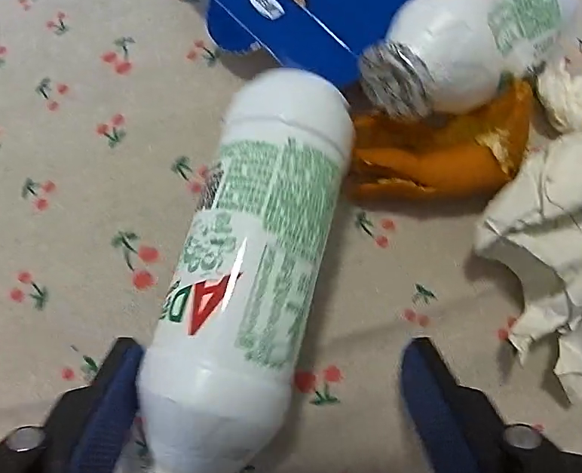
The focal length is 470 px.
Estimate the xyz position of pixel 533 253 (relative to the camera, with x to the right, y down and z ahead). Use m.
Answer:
(0.072, 0.005, 0.125)

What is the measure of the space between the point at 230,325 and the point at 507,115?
0.11 m

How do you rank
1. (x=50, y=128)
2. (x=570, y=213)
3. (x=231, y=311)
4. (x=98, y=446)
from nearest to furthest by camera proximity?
(x=98, y=446), (x=231, y=311), (x=570, y=213), (x=50, y=128)

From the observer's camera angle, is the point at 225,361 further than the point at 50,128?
No

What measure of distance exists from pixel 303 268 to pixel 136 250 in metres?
0.06

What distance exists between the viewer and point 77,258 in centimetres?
13.6

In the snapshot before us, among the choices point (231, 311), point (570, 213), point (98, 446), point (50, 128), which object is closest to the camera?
point (98, 446)

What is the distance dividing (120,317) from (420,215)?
0.10 m

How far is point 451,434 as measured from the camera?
81 millimetres

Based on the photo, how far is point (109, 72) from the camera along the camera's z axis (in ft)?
0.51

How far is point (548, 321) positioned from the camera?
0.13 meters

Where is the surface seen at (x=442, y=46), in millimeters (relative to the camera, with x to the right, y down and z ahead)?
(43, -54, 119)

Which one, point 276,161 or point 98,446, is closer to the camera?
point 98,446

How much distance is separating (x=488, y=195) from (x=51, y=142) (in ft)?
0.52

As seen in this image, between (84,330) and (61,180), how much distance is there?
5.1 centimetres

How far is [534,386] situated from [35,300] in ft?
0.56

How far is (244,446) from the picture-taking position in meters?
0.10

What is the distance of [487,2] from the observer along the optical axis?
0.416 ft

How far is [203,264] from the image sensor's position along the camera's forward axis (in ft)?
0.35

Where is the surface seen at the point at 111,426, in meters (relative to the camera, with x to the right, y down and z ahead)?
(-0.038, 0.040, 0.087)

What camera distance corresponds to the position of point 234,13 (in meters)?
0.14

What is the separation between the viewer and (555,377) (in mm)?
142

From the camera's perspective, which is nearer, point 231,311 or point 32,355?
point 231,311
